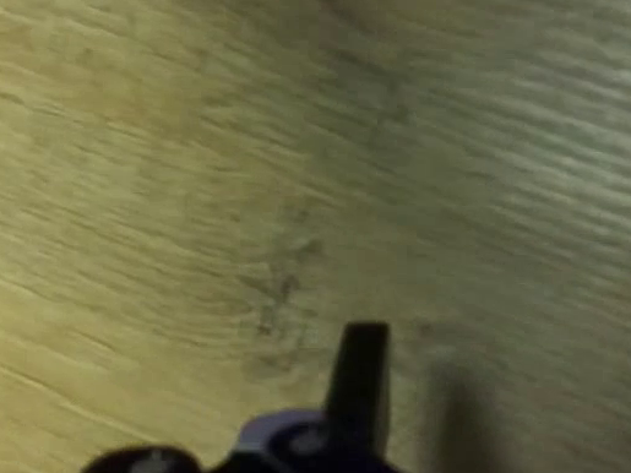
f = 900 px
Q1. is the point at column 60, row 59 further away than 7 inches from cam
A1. yes

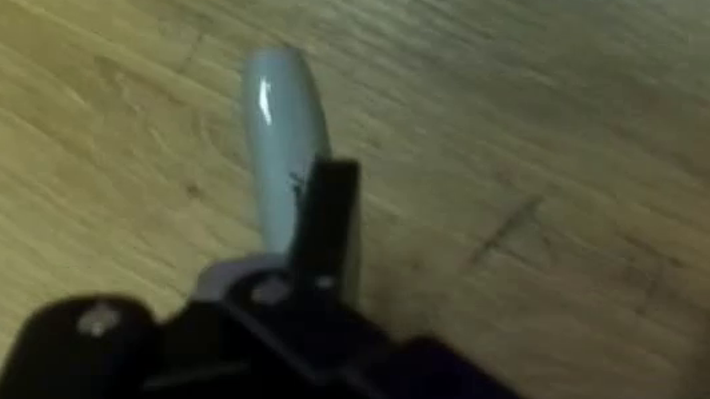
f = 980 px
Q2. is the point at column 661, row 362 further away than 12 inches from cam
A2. no

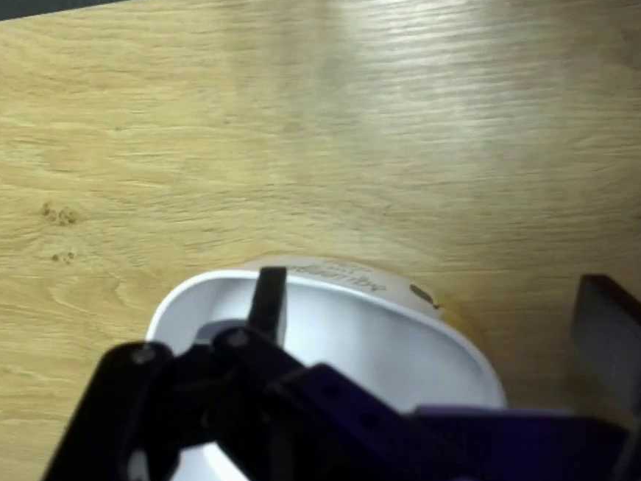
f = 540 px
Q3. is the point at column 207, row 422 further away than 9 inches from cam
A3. no

